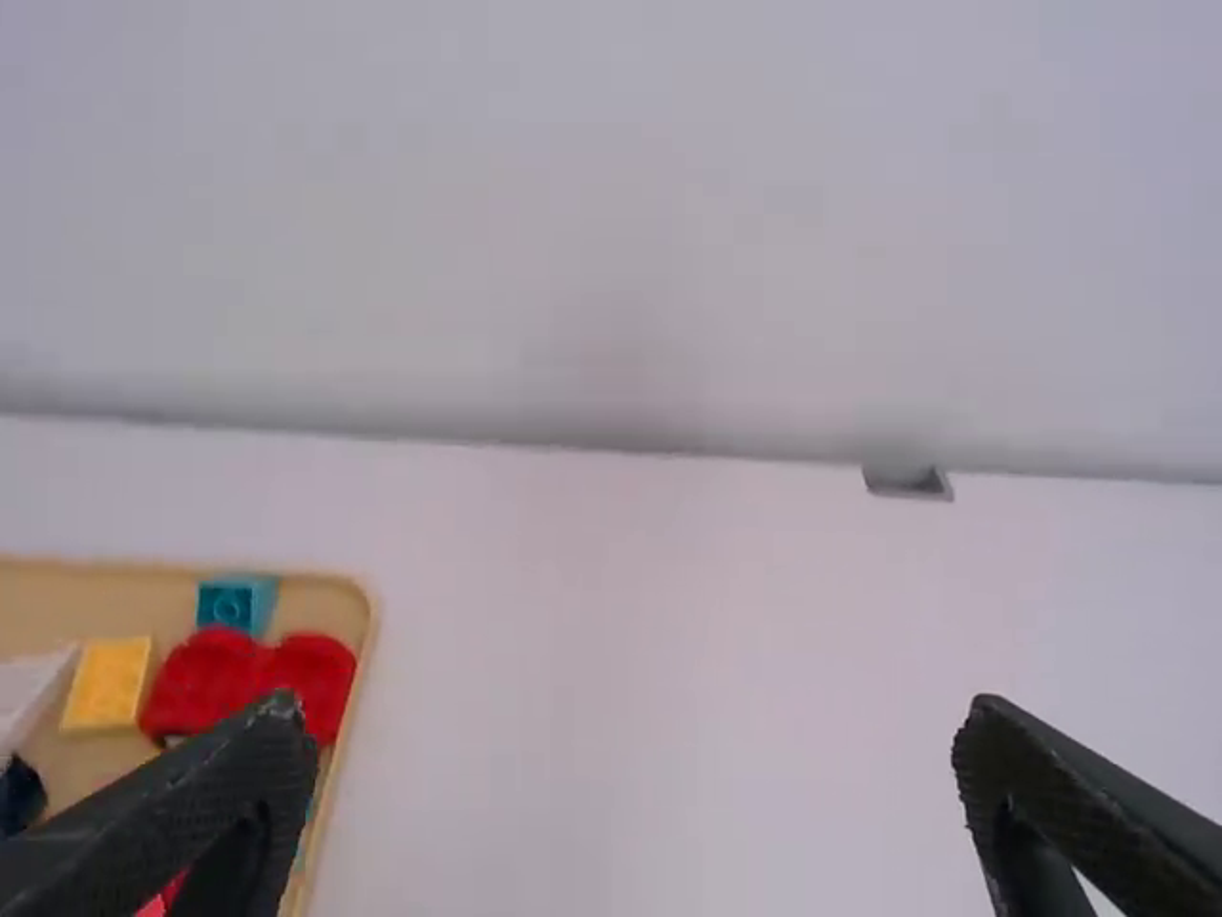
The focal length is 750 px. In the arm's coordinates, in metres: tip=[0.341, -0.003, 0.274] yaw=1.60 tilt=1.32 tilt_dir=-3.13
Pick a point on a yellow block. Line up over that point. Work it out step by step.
Yellow block: pixel (107, 684)
Where the gripper would land: below the picture
Gap right in the picture ≈ -0.248 m
Gap up in the picture ≈ 0.163 m
Picture right, in the arm's axes = (cos(yaw), sin(yaw)) = (cos(1.60), sin(1.60)) = (-0.029, 1.000)
Picture up, in the arm's axes = (-sin(yaw), cos(yaw)) = (-1.000, -0.029)
Move = gap right × picture right + gap up × picture up = -0.248 × (-0.029, 1.000) + 0.163 × (-1.000, -0.029) = (-0.156, -0.253) m
New position = tip + move = (0.341, -0.003) + (-0.156, -0.253) = (0.185, -0.256) m
Distance to move = √((-0.156)² + (-0.253)²) = 0.297 m
Lined up before the move (within 0.02 m)? 0.297 ≥ 0.02, so no
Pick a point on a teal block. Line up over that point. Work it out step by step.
Teal block: pixel (233, 604)
Where the gripper would land: below the picture
Gap right in the picture ≈ -0.202 m
Gap up in the picture ≈ 0.212 m
Picture right, in the arm's axes = (cos(yaw), sin(yaw)) = (cos(1.60), sin(1.60)) = (-0.029, 1.000)
Picture up, in the arm's axes = (-sin(yaw), cos(yaw)) = (-1.000, -0.029)
Move = gap right × picture right + gap up × picture up = -0.202 × (-0.029, 1.000) + 0.212 × (-1.000, -0.029) = (-0.206, -0.208) m
New position = tip + move = (0.341, -0.003) + (-0.206, -0.208) = (0.135, -0.211) m
Distance to move = √((-0.206)² + (-0.208)²) = 0.293 m
Lined up before the move (within 0.02 m)? 0.293 ≥ 0.02, so no
